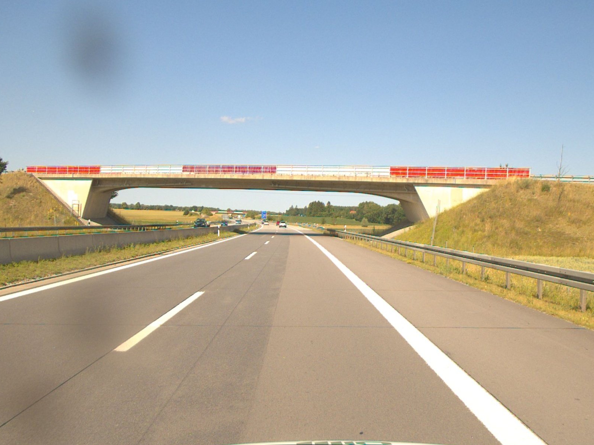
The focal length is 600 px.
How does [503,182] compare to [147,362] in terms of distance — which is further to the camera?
[503,182]

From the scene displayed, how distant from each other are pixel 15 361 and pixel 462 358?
4.95 metres

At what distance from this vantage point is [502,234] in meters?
45.9

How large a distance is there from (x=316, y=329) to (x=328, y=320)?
0.78m

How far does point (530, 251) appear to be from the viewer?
41799 mm

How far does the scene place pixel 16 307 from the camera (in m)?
10.7

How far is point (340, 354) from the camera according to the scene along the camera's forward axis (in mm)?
6980

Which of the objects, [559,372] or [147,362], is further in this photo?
[147,362]

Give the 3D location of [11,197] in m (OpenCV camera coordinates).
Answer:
(-37.28, -3.14, 79.28)

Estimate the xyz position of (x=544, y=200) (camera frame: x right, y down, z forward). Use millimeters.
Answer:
(20375, -1717, 48831)

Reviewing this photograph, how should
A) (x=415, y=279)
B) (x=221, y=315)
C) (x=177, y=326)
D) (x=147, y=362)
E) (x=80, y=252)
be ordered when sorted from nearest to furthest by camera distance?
(x=147, y=362), (x=177, y=326), (x=221, y=315), (x=415, y=279), (x=80, y=252)

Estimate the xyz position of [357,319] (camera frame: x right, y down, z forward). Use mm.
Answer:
(960, 1474, 9484)

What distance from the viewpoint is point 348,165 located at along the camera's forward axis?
206 ft

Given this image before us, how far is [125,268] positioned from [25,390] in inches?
578

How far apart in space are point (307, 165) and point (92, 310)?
55782 millimetres

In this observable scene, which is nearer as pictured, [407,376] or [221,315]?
[407,376]

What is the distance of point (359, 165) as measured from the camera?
62156 mm

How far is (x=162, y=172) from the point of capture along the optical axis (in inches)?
2995

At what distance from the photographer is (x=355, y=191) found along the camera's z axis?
6985cm

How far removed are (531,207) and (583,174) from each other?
321 inches

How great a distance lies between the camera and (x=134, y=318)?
31.0 feet

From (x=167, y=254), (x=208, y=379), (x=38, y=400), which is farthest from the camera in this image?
(x=167, y=254)

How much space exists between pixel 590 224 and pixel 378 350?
4384 cm
